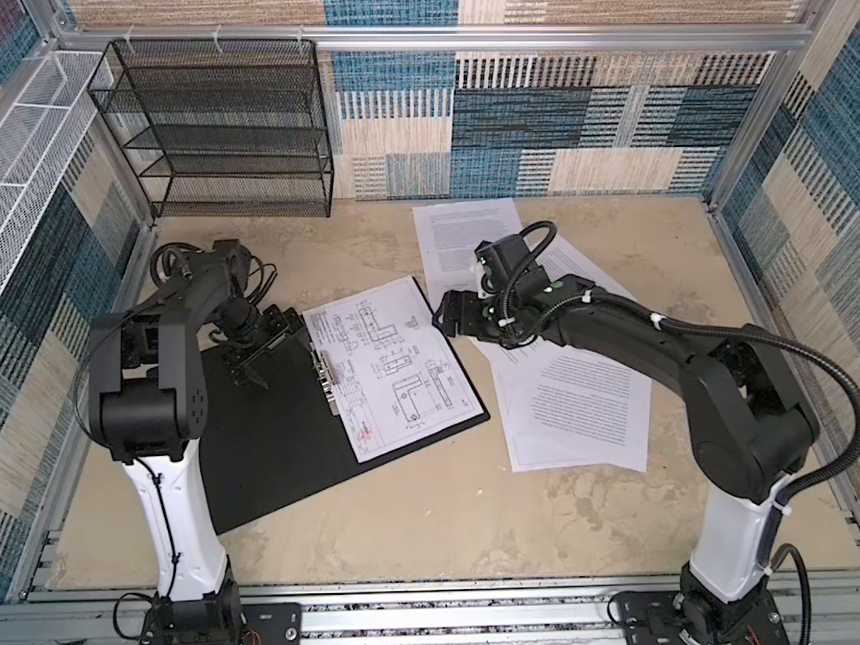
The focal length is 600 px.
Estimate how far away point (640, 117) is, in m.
1.131
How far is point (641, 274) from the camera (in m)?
1.122
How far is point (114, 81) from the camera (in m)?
0.950
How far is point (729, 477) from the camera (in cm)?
52.0
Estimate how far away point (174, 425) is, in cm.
55.3
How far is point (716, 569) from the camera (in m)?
0.630
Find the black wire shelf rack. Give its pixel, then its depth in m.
(209, 129), 1.131 m
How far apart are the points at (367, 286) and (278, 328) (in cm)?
23.8
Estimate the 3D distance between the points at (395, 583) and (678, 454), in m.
0.457
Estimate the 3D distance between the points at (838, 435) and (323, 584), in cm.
82.0
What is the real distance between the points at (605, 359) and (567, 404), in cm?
11.1
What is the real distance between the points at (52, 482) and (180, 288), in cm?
52.3
